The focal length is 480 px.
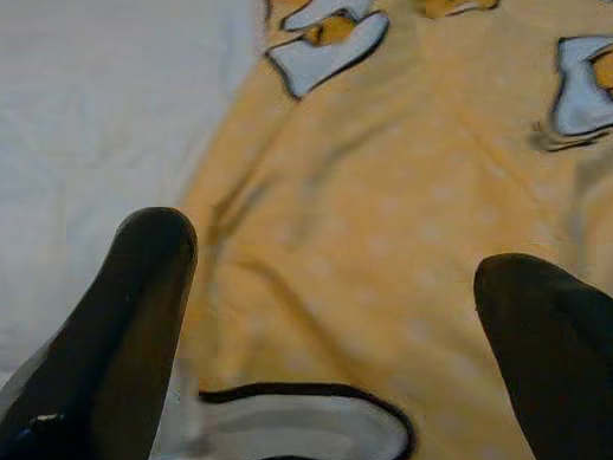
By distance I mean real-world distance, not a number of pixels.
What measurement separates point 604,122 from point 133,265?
31.5 centimetres

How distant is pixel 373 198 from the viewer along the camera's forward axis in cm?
25.6

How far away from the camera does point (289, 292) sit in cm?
23.3

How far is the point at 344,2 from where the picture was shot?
0.452m

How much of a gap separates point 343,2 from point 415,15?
7.3cm

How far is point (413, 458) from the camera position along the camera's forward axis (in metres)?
0.221

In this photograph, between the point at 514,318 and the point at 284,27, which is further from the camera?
the point at 284,27

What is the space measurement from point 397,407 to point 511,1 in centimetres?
43.0

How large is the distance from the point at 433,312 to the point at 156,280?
0.557ft

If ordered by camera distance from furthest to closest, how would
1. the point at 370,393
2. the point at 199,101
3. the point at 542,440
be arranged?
the point at 199,101, the point at 370,393, the point at 542,440

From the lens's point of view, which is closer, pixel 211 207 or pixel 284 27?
pixel 211 207

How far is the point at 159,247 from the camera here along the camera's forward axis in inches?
3.40

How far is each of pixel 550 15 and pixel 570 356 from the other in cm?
46.6

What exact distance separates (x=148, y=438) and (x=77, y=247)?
0.207m

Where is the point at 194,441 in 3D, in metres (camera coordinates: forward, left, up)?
(0.234, 0.055, -0.103)

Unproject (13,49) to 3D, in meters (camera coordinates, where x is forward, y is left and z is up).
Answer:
(0.420, 0.262, 0.162)

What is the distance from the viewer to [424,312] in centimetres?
22.4

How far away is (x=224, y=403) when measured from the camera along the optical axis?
229 mm

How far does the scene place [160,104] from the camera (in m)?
0.350

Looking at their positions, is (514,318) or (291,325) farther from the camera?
(291,325)

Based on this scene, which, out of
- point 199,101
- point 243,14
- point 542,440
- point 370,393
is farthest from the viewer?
point 243,14

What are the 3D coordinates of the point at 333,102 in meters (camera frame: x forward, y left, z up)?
(0.298, -0.016, 0.079)

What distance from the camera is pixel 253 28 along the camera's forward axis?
438 millimetres
